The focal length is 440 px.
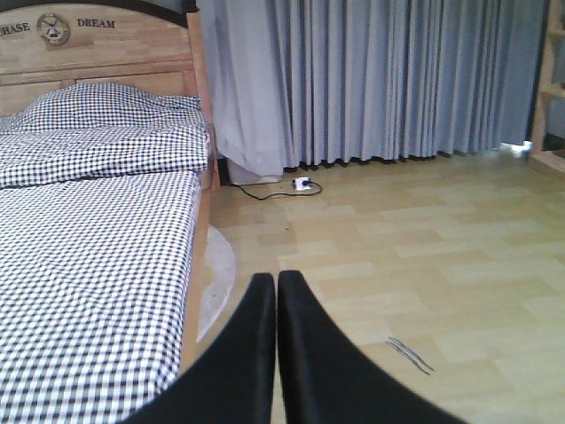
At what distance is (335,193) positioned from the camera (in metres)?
2.568

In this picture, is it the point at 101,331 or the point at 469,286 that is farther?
the point at 469,286

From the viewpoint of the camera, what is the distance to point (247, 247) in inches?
80.78

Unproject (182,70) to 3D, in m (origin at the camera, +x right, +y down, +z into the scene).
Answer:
(-0.551, -0.780, 2.392)

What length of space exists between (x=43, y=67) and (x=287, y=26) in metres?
1.362

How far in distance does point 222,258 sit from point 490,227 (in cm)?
126.4

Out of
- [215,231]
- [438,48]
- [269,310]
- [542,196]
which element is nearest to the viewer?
[269,310]

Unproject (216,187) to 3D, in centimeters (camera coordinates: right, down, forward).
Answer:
(-40.5, -15.1, 271.1)

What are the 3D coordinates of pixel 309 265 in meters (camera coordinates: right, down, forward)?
(0.114, 0.228, 1.889)

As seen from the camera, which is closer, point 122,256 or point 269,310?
point 269,310

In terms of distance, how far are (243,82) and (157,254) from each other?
1724 mm

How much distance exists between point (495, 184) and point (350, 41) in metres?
1.192

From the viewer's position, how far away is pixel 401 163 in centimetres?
298.2

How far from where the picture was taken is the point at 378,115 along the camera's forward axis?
2.884 metres

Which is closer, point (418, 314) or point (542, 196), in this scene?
point (418, 314)

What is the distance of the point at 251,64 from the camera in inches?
99.42

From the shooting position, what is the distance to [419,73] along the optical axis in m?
2.782

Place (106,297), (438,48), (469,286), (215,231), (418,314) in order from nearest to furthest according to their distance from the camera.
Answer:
(106,297), (418,314), (469,286), (215,231), (438,48)

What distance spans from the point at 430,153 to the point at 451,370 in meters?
1.924

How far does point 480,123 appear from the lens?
9.773ft

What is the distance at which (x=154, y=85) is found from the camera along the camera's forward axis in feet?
7.872

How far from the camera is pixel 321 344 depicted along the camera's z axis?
3.26 inches

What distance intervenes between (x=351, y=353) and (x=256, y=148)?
264.1 cm
